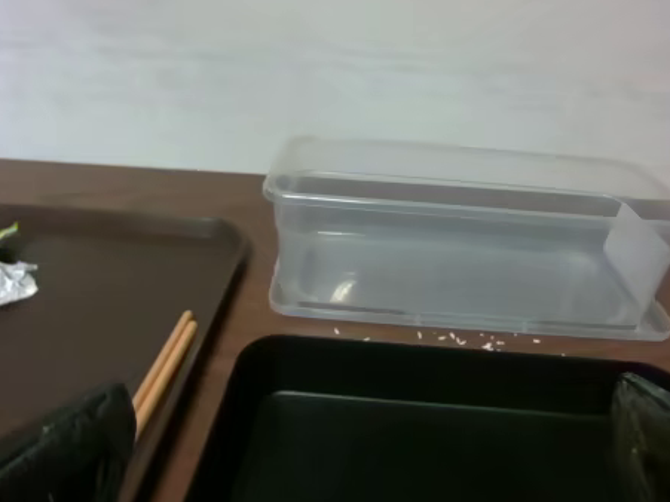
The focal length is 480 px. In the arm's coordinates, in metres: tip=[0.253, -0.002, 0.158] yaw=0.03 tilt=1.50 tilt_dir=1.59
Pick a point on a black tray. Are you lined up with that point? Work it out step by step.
Black tray: at (367, 426)
Spot straight below the gripper: below the picture
Error right in the picture ≈ 0.010 m
Error up in the picture ≈ 0.137 m
Picture right, in the arm's axes = (cos(yaw), sin(yaw)) = (cos(0.03), sin(0.03)) = (1.000, 0.030)
Picture up, in the arm's axes = (-sin(yaw), cos(yaw)) = (-0.030, 1.000)
Move = error right * picture right + error up * picture up = 0.010 * (1.000, 0.030) + 0.137 * (-0.030, 1.000) = (0.006, 0.137) m
Goal = tip + move = (0.253, -0.002) + (0.006, 0.137) = (0.259, 0.135) m
Distance to move = sqrt(0.006^2 + 0.137^2) = 0.137 m
Lined up (within 0.02 m)? 0.137 >= 0.02, so no
